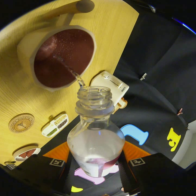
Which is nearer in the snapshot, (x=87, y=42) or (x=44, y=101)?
(x=87, y=42)

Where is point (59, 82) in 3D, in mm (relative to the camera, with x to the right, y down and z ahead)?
(-44, -21, 95)

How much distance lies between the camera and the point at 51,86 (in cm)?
8.2

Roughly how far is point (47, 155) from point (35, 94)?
0.575 ft

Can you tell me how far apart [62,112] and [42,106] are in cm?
16.0

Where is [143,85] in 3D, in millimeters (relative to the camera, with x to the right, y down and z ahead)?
(550, -185, 978)

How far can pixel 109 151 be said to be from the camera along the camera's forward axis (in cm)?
7.3

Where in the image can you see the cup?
(57,57)

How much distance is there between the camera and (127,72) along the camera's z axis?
3.494 ft

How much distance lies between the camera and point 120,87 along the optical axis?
1.263ft

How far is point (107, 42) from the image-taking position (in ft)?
0.971

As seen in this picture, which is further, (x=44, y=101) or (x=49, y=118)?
(x=49, y=118)

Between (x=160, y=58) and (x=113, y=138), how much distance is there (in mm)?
1130

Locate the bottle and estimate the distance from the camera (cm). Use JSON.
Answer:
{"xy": [95, 136], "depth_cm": 7.8}

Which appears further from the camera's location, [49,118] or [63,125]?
[63,125]

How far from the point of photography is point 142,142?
2.071ft

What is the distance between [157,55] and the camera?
73.7 centimetres

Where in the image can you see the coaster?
(21,123)

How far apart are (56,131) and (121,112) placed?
0.557 metres

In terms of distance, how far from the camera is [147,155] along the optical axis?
0.068m
